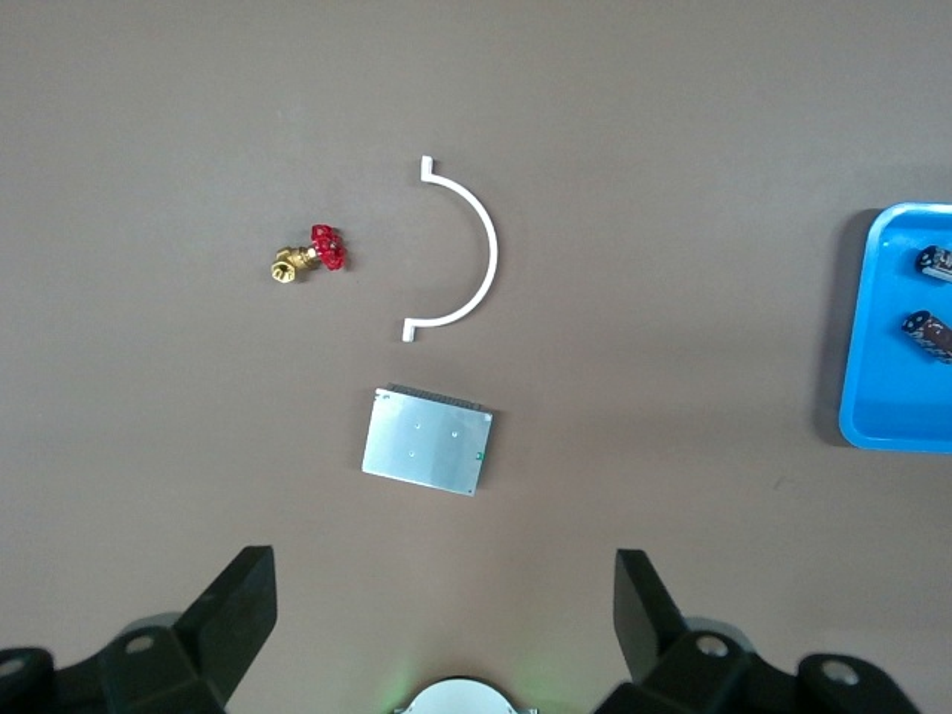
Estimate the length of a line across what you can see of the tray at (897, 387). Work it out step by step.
Physical span ≈ 26.1 cm
Edge pixels: (895, 206), (895, 449)
Span in pixels = 449 - 206 = 243 px
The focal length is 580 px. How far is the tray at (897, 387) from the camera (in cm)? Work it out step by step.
Depth = focal length × physical span / span in pixels = 580 × 26.1 / 243 = 62.3 cm
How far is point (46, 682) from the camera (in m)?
0.099
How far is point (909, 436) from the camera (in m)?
0.636
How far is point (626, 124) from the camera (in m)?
0.607
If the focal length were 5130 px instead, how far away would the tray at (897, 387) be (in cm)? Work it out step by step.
Depth = focal length × physical span / span in pixels = 5130 × 26.1 / 243 = 551.0 cm
